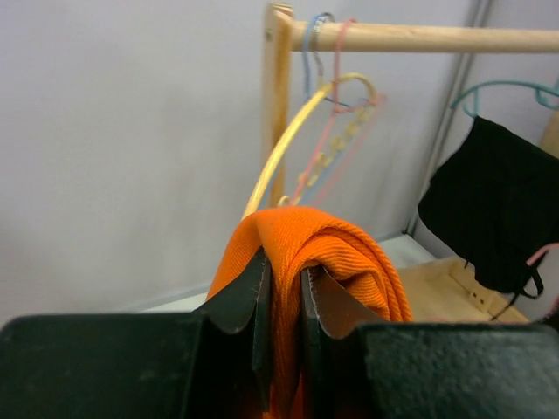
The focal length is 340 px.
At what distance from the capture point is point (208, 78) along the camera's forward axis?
0.570m

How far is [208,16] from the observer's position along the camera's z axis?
524 mm

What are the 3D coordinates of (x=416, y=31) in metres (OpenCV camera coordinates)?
(0.149, -0.201, 0.380)

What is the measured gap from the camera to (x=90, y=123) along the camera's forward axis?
0.525 m

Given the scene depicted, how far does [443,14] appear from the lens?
714 millimetres

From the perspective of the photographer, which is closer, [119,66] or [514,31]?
[514,31]

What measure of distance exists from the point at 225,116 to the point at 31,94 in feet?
0.945

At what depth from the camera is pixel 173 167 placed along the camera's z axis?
0.622m

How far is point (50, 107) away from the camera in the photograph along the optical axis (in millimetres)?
491

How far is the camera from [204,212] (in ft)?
2.304

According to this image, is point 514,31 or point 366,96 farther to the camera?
point 366,96

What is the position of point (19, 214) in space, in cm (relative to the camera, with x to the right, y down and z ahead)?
(-42.8, 0.7, 54.7)

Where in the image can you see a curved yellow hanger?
(279, 153)

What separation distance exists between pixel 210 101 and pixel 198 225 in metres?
0.257

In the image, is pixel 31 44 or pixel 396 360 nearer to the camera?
pixel 396 360

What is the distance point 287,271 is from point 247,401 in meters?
0.039

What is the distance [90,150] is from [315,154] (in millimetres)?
437

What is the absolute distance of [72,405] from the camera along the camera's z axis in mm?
29
